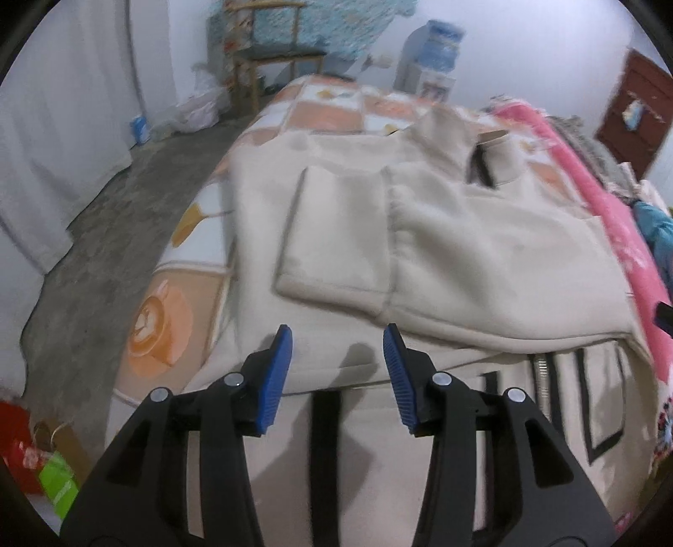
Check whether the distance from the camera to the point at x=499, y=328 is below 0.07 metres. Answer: no
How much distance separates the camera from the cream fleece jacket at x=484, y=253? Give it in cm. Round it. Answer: approximately 15 centimetres
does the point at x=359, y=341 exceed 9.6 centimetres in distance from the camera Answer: yes
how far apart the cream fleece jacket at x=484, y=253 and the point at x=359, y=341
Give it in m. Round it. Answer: approximately 0.10 metres
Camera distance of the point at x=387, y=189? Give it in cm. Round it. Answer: approximately 19 centimetres
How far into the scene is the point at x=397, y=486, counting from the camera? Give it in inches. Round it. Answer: approximately 4 inches
